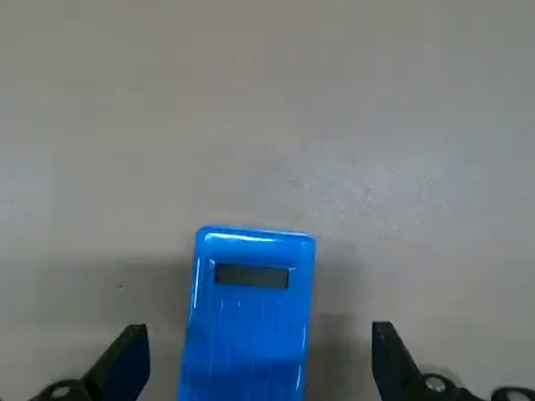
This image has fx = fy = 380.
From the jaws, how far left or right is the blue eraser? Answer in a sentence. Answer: The left-right offset of the blue eraser with respect to the end effector is 6 mm to the left.
